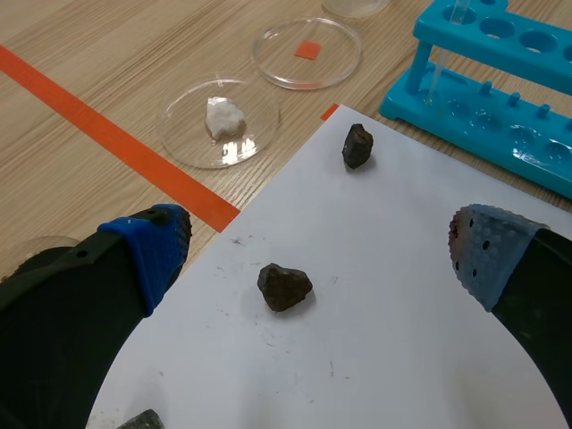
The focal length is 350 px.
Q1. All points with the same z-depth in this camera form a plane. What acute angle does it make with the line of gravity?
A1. Roughly 60°.

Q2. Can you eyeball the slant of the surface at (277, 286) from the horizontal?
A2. Roughly 38°.

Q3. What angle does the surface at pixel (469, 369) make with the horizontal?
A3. Roughly 0°.

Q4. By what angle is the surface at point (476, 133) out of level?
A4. Roughly 3°.

